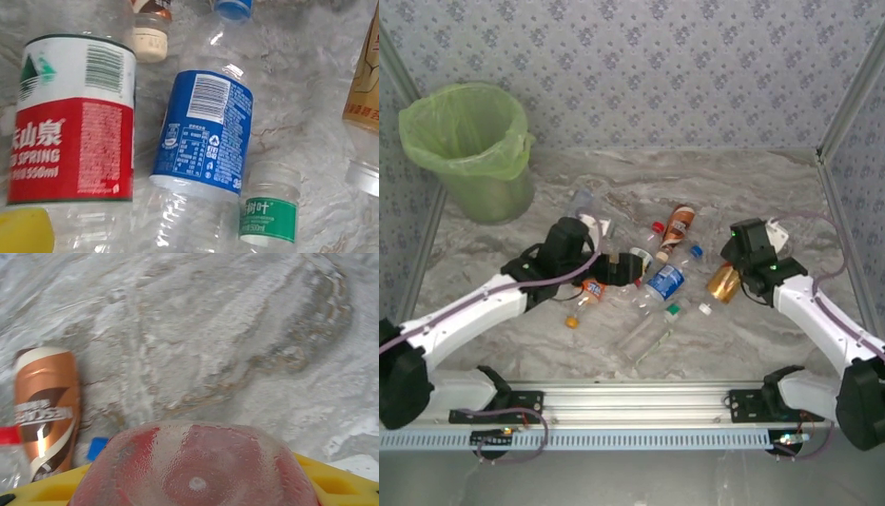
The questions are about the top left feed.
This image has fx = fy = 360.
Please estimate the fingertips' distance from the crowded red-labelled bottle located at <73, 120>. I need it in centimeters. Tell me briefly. Close to 12.6 cm.
